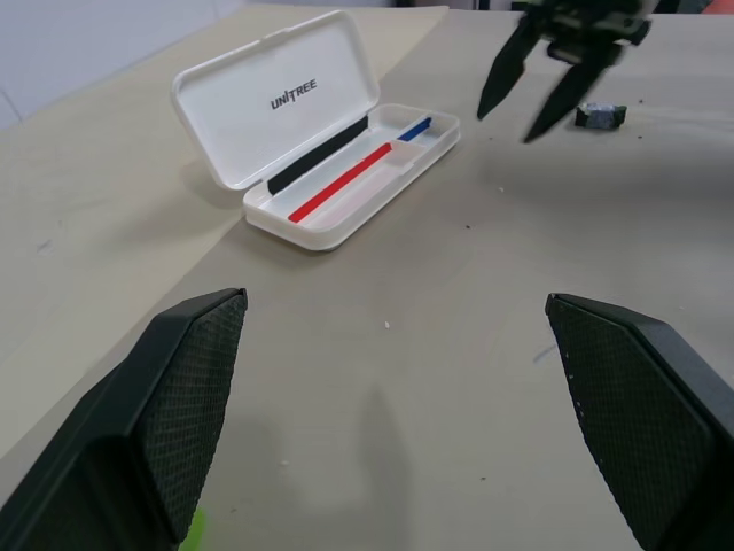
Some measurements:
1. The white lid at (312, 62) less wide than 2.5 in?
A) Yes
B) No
B
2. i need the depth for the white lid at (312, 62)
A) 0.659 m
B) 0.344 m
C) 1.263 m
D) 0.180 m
B
